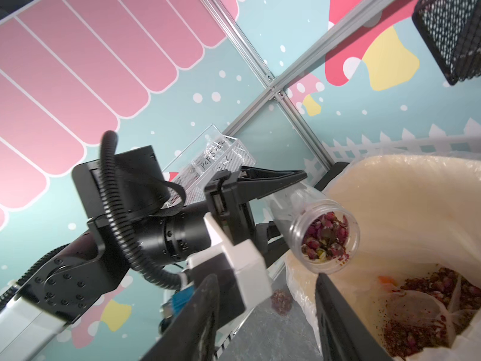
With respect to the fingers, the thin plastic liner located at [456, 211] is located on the right.
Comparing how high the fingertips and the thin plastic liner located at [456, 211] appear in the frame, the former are lower.
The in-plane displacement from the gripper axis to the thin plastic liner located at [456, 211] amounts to 9.3 inches to the right and 2.6 inches down.
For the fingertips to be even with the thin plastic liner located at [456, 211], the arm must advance 5.9 inches.
